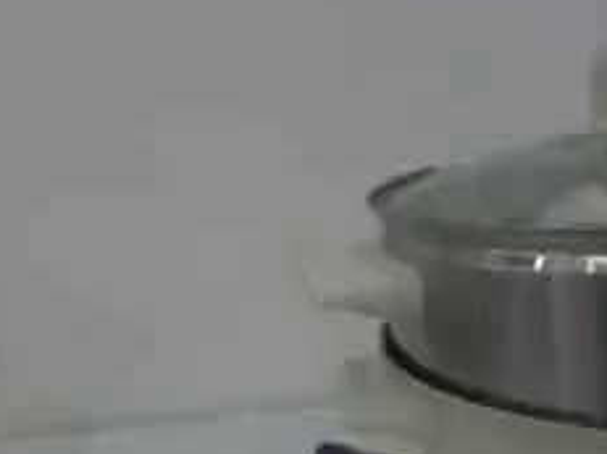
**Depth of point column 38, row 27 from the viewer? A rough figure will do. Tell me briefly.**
Depth: 40 cm.

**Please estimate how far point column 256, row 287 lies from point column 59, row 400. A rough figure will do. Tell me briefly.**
Best guess: 11 cm.

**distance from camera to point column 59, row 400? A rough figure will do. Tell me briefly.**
Around 41 cm.

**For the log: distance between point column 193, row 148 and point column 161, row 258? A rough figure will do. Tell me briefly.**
approx 5 cm

